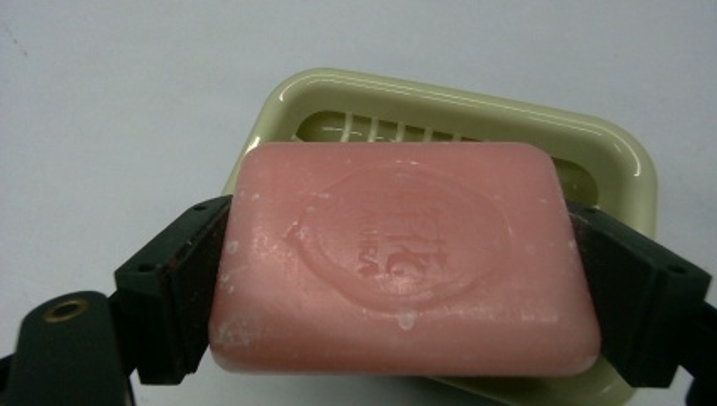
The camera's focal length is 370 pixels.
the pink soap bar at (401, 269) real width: 4.7 centimeters
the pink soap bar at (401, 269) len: 7.1 centimeters
